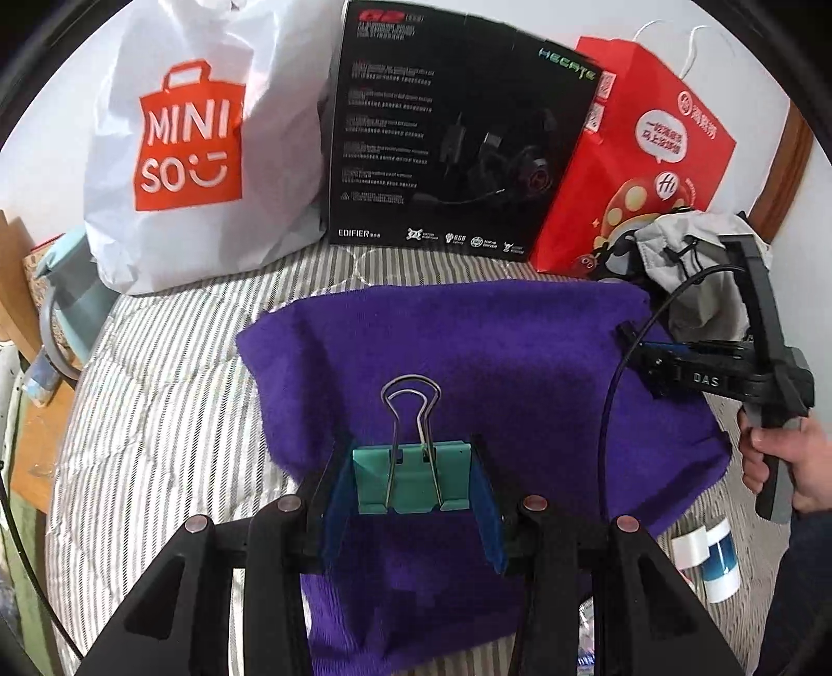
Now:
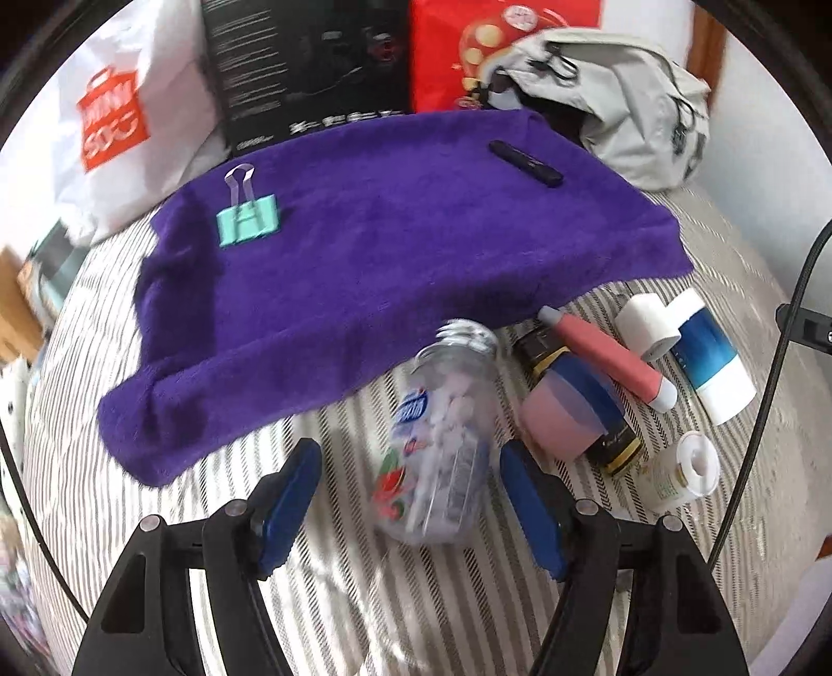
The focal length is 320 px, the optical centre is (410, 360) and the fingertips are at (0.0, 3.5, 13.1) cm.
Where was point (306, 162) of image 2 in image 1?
[444, 319]
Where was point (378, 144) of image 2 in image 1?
[518, 310]
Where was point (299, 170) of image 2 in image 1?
[437, 332]
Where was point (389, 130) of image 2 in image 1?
[532, 296]
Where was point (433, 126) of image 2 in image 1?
[567, 298]
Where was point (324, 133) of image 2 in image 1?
[469, 283]
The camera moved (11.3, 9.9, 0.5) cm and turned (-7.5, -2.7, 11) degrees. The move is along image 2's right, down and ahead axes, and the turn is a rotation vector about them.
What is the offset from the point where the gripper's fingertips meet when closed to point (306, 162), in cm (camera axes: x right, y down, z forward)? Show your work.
Match in image 1: (444, 319)
Lens distortion: too large to triangulate
Depth by eye ≈ 21.5 cm
Right of the camera ≈ -8.6 cm
Down from the camera ≈ -16.2 cm
From the fingertips = (right, down, depth) - fingertips = (-8.6, -16.2, 21.5) - (0.0, 3.5, 13.1) = (-8.6, -19.7, 8.4) cm
Between the fingers? no
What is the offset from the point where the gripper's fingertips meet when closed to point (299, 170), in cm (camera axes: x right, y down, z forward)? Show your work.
Match in image 1: (437, 332)
Lens distortion: too large to triangulate
Depth by eye ≈ 21.5 cm
Right of the camera ≈ -9.0 cm
Down from the camera ≈ -15.5 cm
From the fingertips = (right, down, depth) - fingertips = (-9.0, -15.5, 21.5) - (0.0, 3.5, 13.1) = (-9.0, -19.0, 8.4) cm
Between the fingers? no
